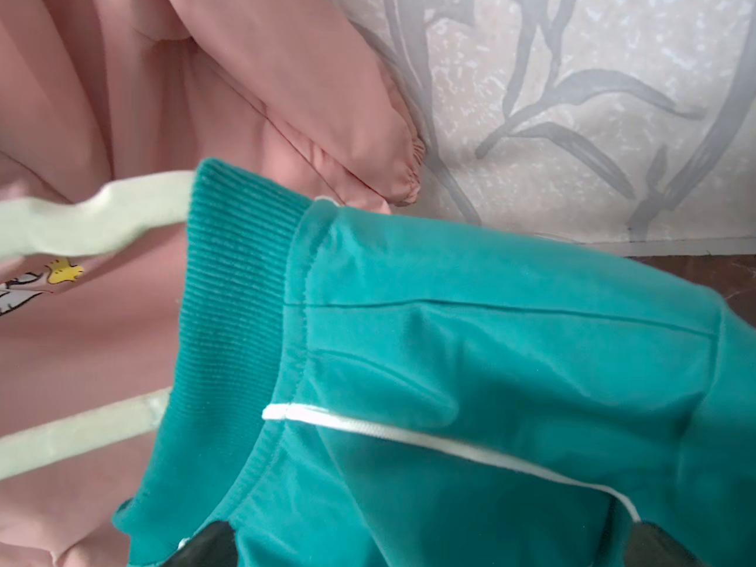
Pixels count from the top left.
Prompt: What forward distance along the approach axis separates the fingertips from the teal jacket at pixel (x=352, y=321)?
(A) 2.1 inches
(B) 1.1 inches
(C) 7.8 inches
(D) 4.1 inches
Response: (A) 2.1 inches

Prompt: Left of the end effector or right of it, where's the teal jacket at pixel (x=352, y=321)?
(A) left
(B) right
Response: (A) left

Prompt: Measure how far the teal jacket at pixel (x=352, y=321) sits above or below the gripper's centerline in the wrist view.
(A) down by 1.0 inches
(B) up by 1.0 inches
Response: (B) up by 1.0 inches

